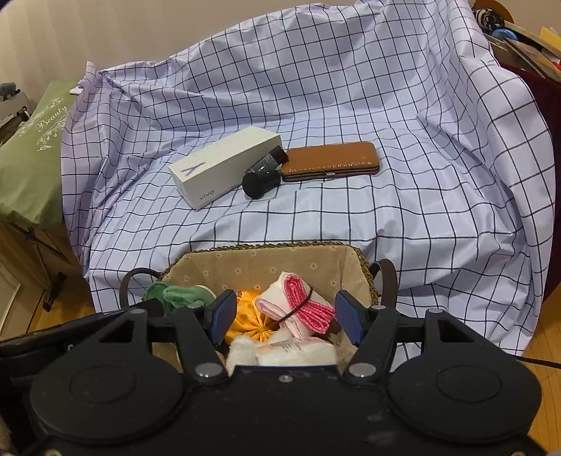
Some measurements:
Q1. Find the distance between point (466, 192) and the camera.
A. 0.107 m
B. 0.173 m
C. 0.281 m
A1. C

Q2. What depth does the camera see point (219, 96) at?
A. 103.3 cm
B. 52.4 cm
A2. B

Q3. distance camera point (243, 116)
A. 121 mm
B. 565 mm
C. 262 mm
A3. B

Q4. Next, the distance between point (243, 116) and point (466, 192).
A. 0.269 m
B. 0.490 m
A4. B

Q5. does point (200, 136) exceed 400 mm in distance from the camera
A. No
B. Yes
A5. B

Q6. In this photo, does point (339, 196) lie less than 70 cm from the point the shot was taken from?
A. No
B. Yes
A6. B

